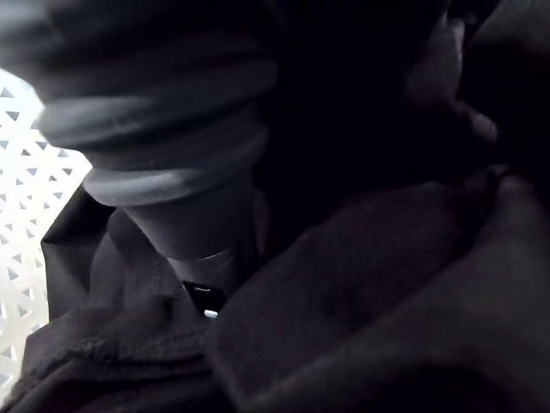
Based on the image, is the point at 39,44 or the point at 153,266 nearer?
the point at 39,44

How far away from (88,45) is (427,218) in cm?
7.8

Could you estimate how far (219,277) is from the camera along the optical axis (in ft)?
0.234

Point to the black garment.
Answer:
[369,292]

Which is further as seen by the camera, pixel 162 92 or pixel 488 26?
pixel 488 26

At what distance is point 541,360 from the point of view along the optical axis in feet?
0.132

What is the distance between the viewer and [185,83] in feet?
0.161

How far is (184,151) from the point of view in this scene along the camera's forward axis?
0.055 metres

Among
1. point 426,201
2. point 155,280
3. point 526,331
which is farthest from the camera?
point 155,280

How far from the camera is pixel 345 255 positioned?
0.066 metres

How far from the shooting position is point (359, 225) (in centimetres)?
7.0

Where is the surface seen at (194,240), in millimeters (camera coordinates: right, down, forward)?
(-19, 6, 65)

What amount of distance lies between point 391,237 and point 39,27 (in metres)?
0.101

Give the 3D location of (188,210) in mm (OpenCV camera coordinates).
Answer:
(-18, -1, 60)

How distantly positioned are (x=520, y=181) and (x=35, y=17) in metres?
0.125

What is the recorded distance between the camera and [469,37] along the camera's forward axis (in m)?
0.080

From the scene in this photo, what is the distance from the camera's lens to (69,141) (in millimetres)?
54
